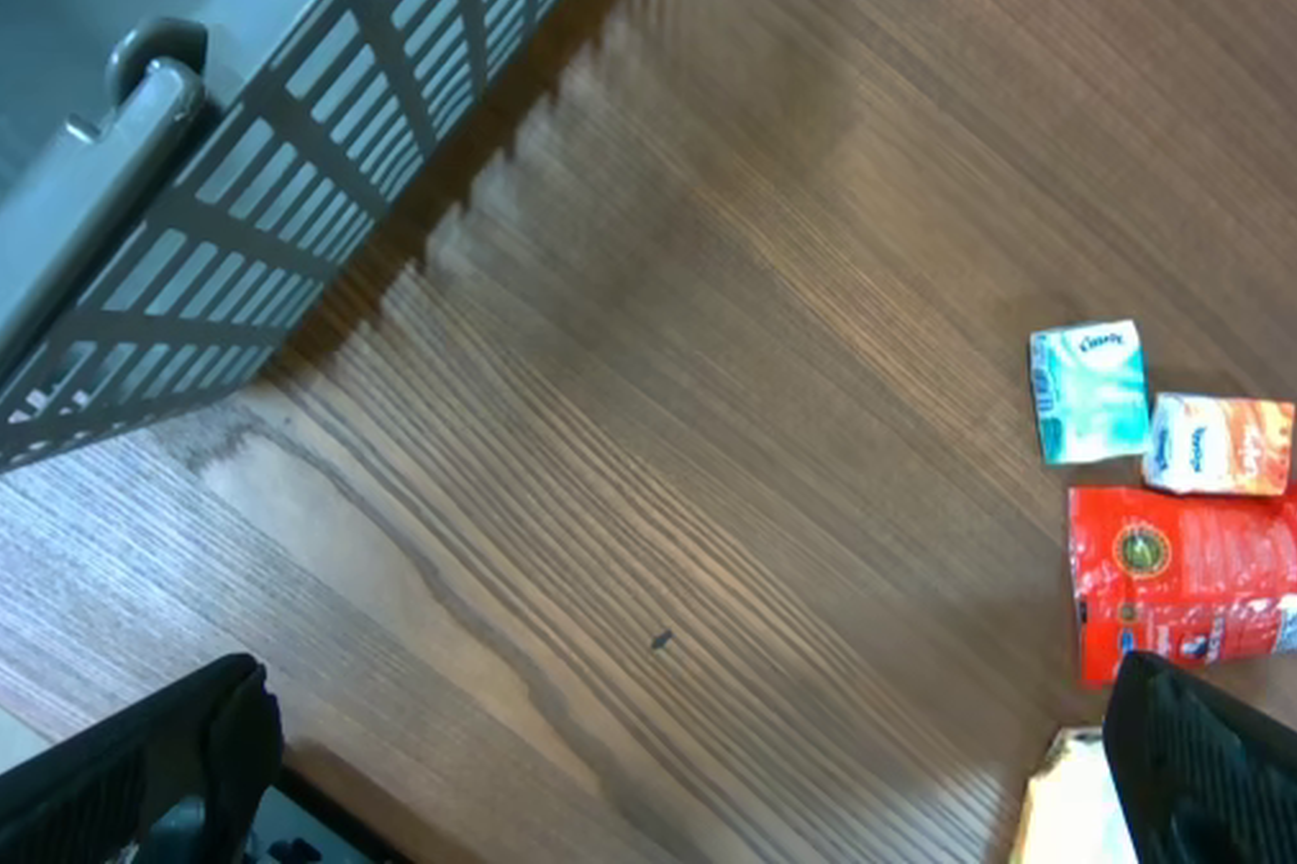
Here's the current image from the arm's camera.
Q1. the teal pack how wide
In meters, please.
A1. About 0.055 m.

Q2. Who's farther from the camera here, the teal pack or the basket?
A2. I think the teal pack.

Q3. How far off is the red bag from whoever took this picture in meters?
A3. I'd say 0.446 m.

